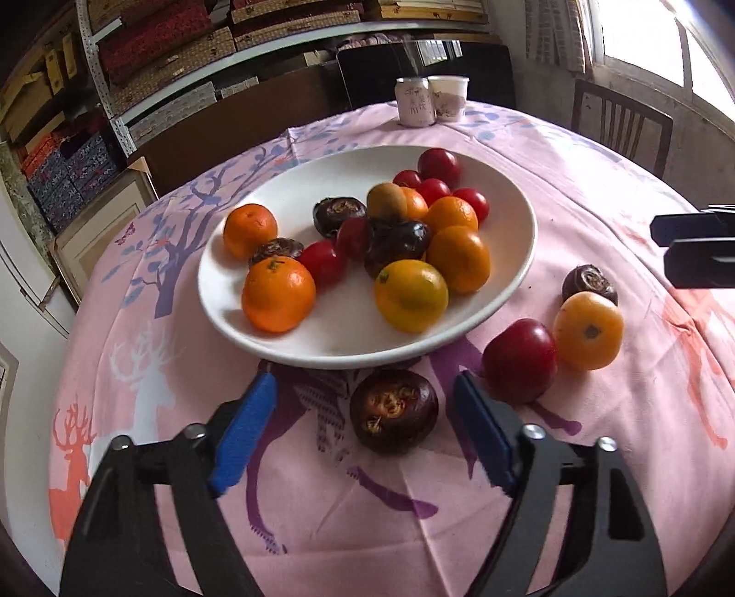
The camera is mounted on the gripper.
If I tell someone standing where the camera is to look left of the dark brown fruit seen at (x=394, y=407) to find the orange fruit seen at (x=279, y=293), is that correct advice?
Answer:
Yes
Suppose someone exchanges the positions of the orange fruit seen at (x=279, y=293) and the red fruit seen at (x=519, y=359); where would the orange fruit seen at (x=279, y=293) sit relative to the red fruit seen at (x=519, y=359) in the photo, left or right?
Answer:
Right
Counting pixel columns from the left edge, does the dark brown fruit seen at (x=394, y=407) sit in a higher-numbered column than the red fruit seen at (x=519, y=359)?
Answer:
No
